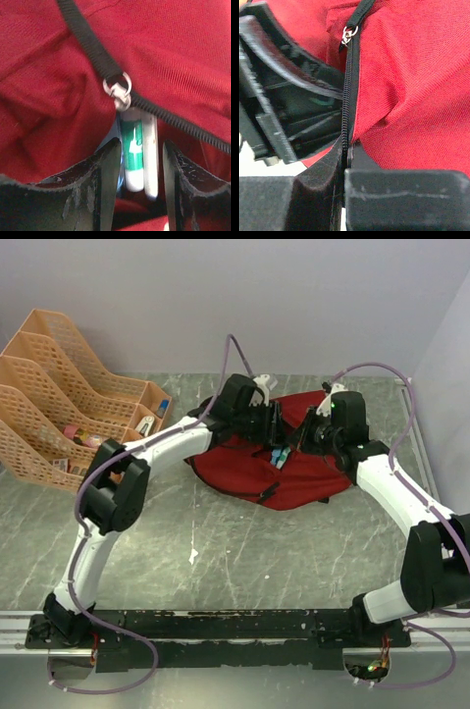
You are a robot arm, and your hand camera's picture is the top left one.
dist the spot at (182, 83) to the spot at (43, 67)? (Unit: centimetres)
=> 8.5 centimeters
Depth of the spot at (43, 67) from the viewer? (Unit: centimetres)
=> 13.4 centimeters
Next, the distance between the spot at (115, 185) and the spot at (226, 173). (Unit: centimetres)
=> 6.4 centimeters
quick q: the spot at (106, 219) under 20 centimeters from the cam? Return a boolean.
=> true
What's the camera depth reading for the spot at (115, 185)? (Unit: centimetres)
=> 12.7 centimeters
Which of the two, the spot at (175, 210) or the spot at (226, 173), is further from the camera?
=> the spot at (226, 173)
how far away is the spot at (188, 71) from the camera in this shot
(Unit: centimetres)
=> 10.6 centimeters
